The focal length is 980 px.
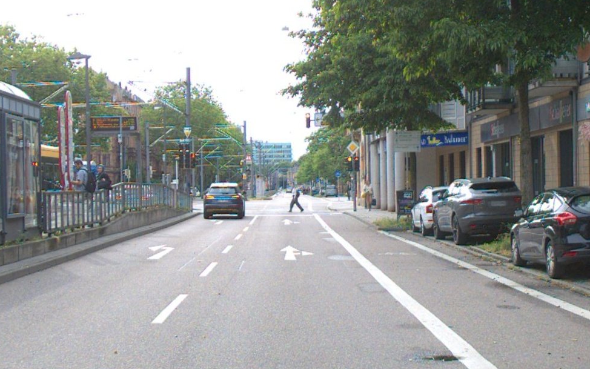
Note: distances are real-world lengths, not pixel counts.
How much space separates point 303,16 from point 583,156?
41.3ft

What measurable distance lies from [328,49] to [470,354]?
2752cm

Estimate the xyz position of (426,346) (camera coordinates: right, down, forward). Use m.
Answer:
(1.24, 1.46, 9.17)

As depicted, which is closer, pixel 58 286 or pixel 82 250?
pixel 58 286

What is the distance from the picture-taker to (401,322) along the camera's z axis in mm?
11007

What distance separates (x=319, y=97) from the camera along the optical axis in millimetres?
35100

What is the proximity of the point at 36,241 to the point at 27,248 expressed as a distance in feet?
2.35

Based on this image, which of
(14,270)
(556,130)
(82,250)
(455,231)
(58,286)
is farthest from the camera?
(556,130)

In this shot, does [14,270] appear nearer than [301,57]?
Yes

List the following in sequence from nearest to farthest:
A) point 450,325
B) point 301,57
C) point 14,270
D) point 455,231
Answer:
point 450,325
point 14,270
point 455,231
point 301,57

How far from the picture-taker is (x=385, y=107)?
3360 centimetres

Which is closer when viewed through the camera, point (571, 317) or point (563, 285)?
point (571, 317)

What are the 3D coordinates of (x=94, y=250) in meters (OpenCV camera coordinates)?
(-4.65, 1.47, 22.84)

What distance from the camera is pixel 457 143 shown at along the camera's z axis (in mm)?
48711

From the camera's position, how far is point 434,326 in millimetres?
10691

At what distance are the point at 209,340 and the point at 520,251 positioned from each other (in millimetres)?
10566

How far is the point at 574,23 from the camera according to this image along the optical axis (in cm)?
2083

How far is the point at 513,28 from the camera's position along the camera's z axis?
20.4m

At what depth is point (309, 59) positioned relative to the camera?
36.5 m

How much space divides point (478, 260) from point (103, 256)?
7.99 metres

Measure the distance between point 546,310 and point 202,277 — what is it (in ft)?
20.6

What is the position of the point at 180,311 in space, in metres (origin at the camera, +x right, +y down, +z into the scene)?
(-1.38, 1.47, 11.86)

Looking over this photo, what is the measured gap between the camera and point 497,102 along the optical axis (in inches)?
1543
